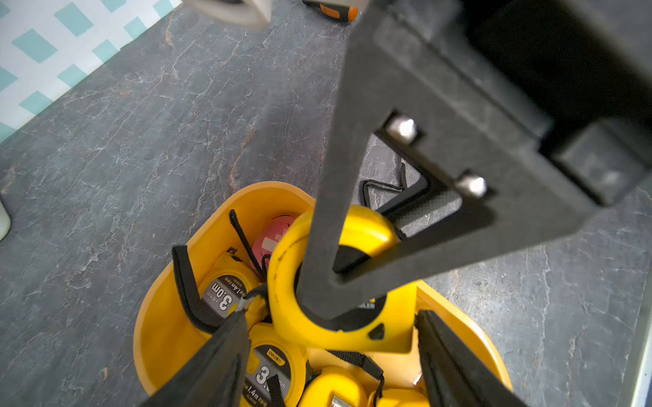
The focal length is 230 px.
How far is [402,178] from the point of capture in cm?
25.6

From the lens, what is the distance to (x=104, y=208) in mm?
265

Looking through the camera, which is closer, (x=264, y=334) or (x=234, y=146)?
(x=264, y=334)

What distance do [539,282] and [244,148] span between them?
339mm

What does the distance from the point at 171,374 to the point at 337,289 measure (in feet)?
0.549

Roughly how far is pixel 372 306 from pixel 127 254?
28.3 centimetres

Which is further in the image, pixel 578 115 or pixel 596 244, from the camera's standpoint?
pixel 596 244

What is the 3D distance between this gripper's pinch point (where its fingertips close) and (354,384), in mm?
121

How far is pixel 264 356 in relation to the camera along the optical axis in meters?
0.175

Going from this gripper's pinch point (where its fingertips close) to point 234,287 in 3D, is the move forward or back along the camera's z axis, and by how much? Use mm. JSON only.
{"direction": "forward", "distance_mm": 100}

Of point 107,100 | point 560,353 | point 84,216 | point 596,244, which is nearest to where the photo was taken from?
point 560,353

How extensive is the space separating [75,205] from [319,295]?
0.352 m

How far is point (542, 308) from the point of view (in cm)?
20.8

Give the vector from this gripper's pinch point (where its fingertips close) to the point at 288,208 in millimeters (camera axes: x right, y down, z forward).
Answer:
(-39, -40, 121)

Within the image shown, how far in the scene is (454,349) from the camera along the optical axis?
6.8cm

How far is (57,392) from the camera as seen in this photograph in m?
0.205

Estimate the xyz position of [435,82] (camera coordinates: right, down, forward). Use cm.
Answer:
(1.9, -1.9, 4.2)

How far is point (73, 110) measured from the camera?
32.0 cm

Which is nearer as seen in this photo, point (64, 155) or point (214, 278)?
point (214, 278)

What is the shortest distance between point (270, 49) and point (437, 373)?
1.292ft

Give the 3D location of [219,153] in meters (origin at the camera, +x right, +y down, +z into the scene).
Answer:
(-0.136, -0.050, 0.283)

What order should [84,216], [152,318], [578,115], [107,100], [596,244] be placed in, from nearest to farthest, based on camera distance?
[578,115]
[152,318]
[596,244]
[84,216]
[107,100]

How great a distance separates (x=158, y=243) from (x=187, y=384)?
0.236 meters

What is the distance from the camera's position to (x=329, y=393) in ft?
0.569

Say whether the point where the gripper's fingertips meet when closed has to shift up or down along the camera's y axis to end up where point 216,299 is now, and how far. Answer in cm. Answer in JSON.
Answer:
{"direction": "down", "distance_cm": 3.1}

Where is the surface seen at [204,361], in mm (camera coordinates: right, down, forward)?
(-38, 47, 70)

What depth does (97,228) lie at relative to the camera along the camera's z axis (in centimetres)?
25.7
